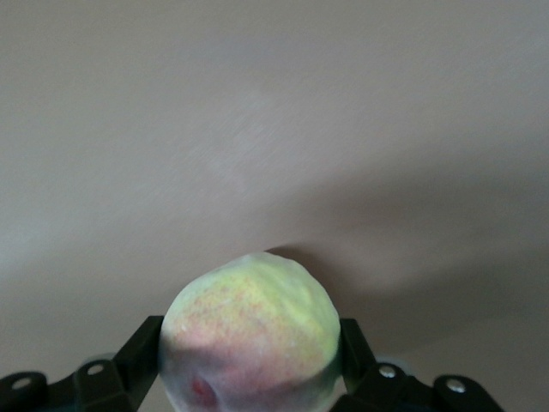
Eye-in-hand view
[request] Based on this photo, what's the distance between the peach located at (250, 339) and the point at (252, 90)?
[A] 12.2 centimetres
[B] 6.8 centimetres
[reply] A
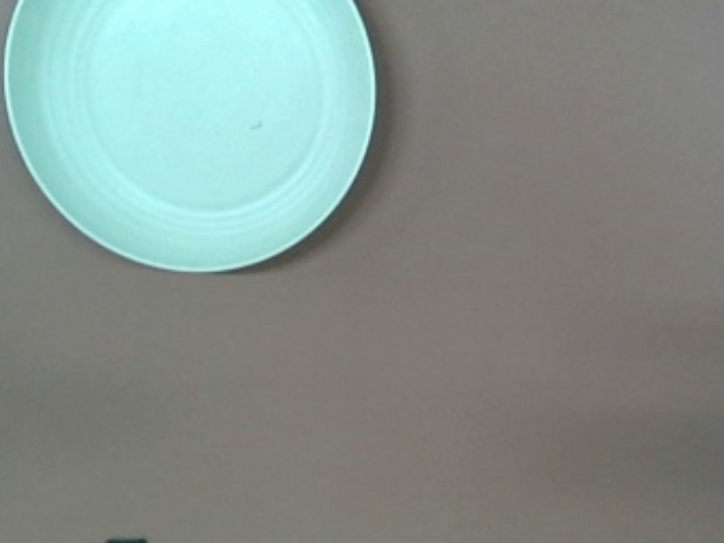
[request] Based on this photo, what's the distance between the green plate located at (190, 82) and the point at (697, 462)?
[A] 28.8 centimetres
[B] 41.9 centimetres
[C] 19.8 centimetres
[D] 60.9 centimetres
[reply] B
